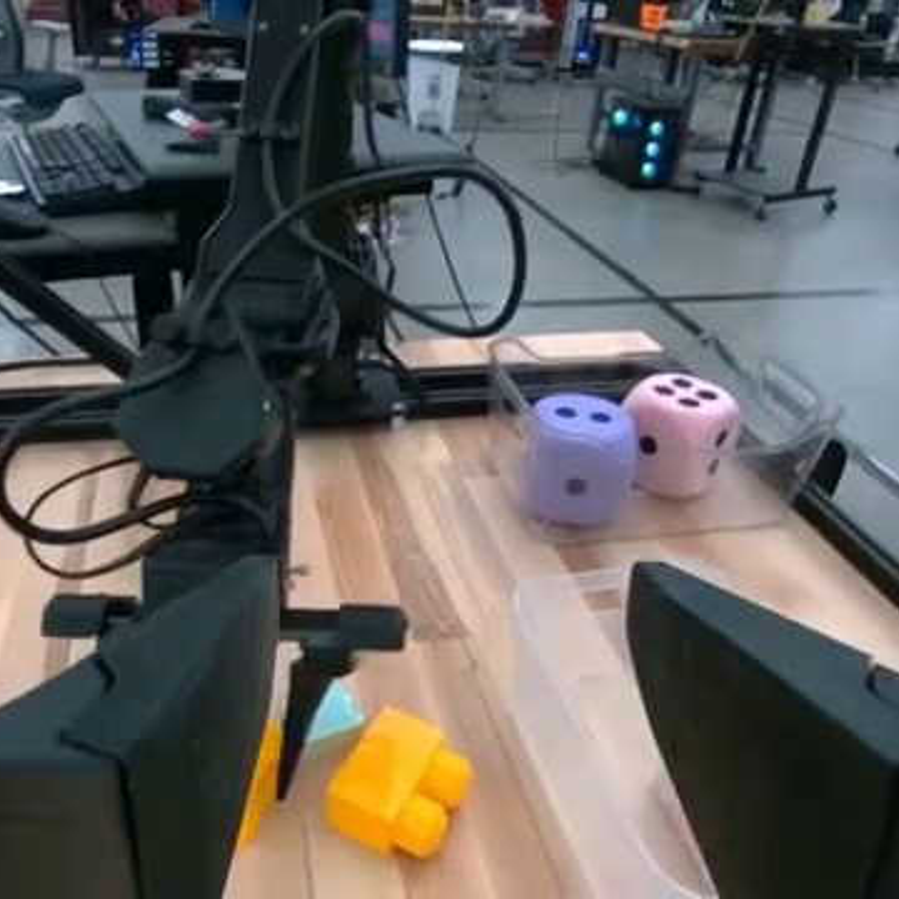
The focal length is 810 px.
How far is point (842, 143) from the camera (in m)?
5.93
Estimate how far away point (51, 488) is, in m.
0.67
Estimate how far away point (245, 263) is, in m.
0.40
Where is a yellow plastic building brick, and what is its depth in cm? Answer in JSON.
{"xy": [405, 777], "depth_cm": 41.6}
